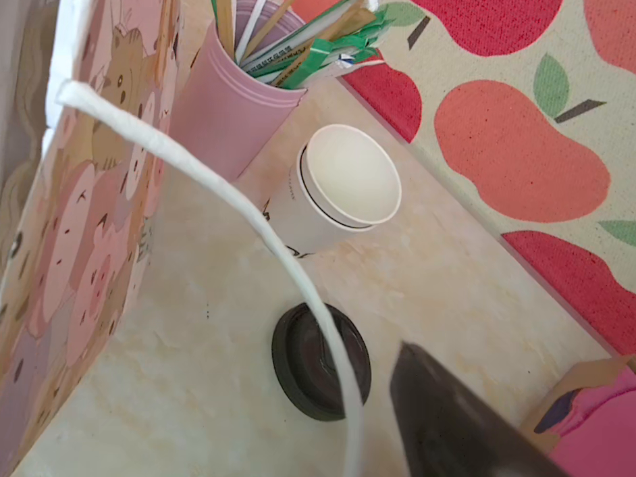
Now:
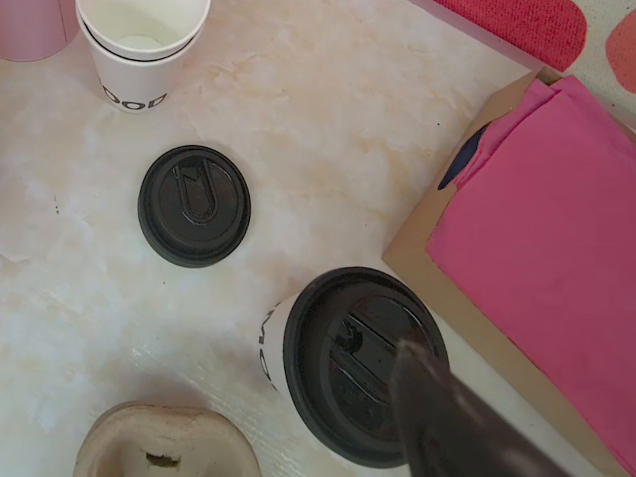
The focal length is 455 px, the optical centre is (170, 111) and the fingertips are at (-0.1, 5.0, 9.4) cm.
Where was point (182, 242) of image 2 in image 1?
[319, 387]
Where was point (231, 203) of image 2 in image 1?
[354, 370]
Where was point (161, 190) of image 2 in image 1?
[305, 333]
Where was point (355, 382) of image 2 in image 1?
out of view
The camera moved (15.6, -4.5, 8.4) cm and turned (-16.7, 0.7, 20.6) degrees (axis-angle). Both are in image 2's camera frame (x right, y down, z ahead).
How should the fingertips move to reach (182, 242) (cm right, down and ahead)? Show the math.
Same point in image 1: (319, 387)
Lens distortion: small
Without the rotation = (319, 387) rotated by (16.7, -0.7, -20.6) degrees = (354, 172)
Disparity in x = 354 - 182 = 172 px
Pixels from centre = 354 - 170 = 184 px
Depth = (focal length · move right - pixels from centre · move ahead) / disparity = (455 · 15.6 - 184 · 8.4) / 172 = (7098 - 1545.6) / 172 = 5552.4 / 172 = 32.3 cm
Right of the camera ≈ 0.8 cm
Down from the camera ≈ 8.7 cm
From the fingertips = (right, down, depth) - fingertips = (0.8, 8.7, 32.3) - (-0.1, 5.0, 9.4) = (0.9, 3.7, 22.9) cm
Would the fingertips close on that exact spot? no
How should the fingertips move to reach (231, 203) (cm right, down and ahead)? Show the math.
Same point in image 1: (354, 370)
Lens distortion: small
Without the rotation = (354, 370) rotated by (16.7, -0.7, -20.6) degrees = (381, 148)
Disparity in x = 381 - 231 = 150 px
Pixels from centre = 381 - 170 = 211 px
Depth = (focal length · move right - pixels from centre · move ahead) / disparity = (455 · 15.6 - 211 · 8.4) / 150 = (7098 - 1772.4) / 150 = 5325.6 / 150 = 35.5 cm
Right of the camera ≈ 4.8 cm
Down from the camera ≈ 6.8 cm
From the fingertips = (right, down, depth) - fingertips = (4.8, 6.8, 35.5) - (-0.1, 5.0, 9.4) = (4.9, 1.8, 26.1) cm
Would the fingertips close on that exact spot? no
